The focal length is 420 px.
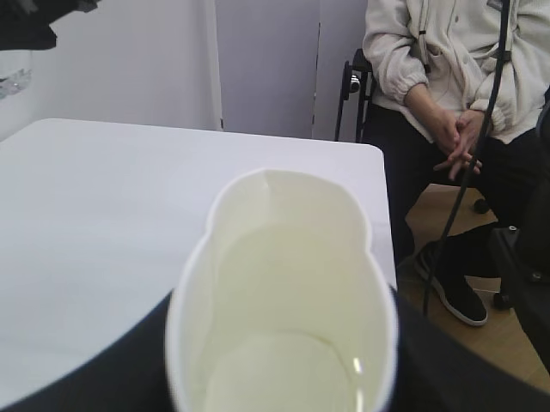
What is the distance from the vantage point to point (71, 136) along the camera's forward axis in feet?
2.241

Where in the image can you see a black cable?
(486,124)

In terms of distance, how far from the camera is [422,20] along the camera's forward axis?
107.8 cm

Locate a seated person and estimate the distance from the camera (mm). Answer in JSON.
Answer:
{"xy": [455, 103], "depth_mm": 1133}

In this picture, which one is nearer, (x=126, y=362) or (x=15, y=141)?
(x=126, y=362)

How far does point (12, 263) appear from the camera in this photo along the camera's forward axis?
43.0 cm

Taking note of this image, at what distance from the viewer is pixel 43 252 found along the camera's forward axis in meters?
0.444

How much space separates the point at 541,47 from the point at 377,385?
1180 mm

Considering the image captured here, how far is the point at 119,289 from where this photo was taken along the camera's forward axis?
1.317 ft

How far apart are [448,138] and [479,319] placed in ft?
2.051

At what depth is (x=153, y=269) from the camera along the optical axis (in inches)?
16.76

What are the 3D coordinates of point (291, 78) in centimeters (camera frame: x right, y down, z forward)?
(6.5, -45.3, 167.7)

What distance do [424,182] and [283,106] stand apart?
0.748 meters

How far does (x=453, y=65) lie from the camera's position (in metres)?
1.098

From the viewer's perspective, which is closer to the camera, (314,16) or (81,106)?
(81,106)

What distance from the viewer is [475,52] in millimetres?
1106

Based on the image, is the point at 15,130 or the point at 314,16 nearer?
the point at 15,130

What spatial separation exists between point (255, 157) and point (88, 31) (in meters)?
0.496

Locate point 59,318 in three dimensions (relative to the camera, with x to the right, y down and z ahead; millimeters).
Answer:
(-187, 110, 370)

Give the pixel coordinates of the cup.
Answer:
(284, 310)
